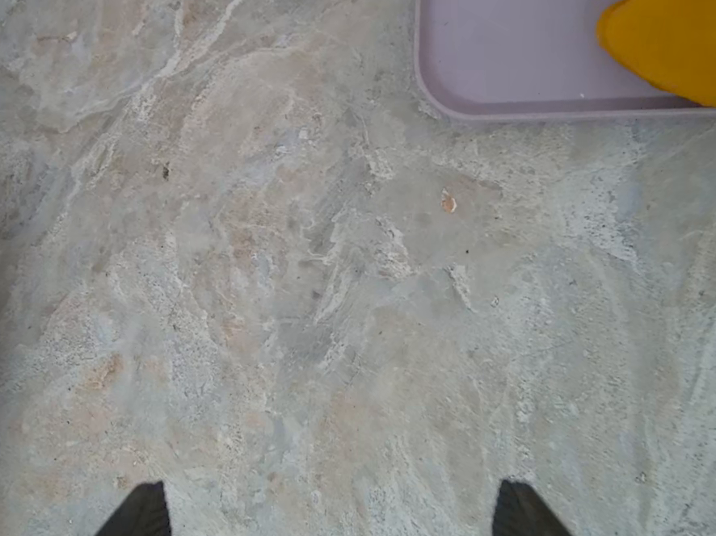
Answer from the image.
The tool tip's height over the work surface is 194 millimetres.
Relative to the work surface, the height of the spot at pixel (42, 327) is 0 millimetres.
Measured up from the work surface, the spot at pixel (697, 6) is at 45 millimetres.
